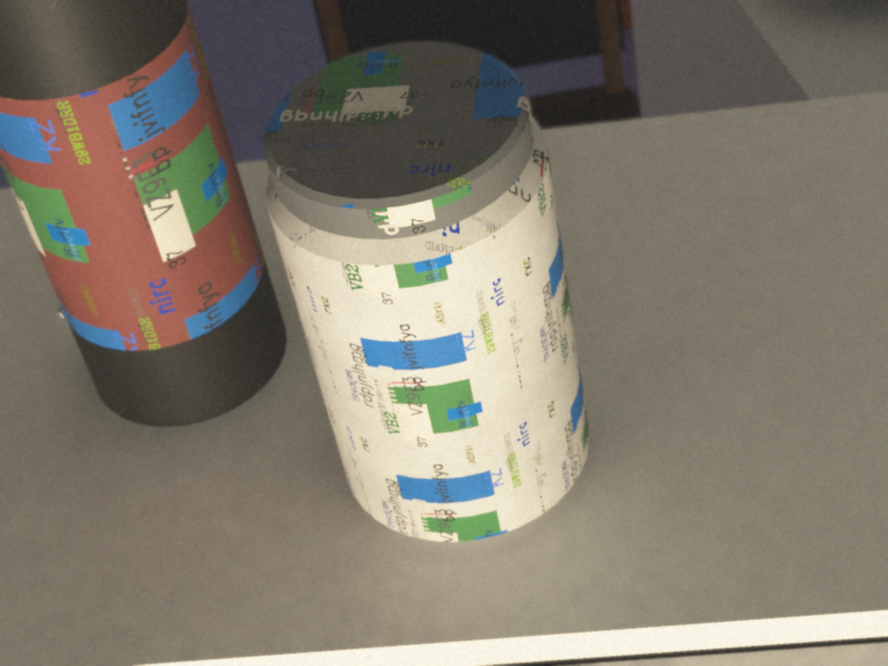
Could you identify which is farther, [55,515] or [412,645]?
[55,515]

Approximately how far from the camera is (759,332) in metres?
0.636

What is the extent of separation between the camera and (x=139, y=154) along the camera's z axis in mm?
566

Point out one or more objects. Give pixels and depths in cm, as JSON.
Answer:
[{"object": "jar", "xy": [431, 286], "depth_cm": 50.2}]

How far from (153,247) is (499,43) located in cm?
193.0

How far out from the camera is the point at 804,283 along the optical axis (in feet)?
2.134

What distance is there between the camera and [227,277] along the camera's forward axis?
0.617m

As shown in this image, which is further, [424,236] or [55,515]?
[55,515]

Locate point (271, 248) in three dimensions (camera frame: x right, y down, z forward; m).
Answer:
(-0.070, -0.034, 0.714)

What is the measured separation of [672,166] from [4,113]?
0.279 metres

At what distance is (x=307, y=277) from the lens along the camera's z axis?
516 millimetres

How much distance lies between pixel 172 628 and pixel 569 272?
20.7 cm

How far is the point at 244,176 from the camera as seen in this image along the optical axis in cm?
75.2

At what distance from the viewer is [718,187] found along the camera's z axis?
27.46 inches

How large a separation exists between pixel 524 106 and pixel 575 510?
15.1 centimetres

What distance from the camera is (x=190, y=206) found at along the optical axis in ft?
1.935

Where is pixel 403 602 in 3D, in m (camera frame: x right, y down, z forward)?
(-0.013, 0.088, 0.572)
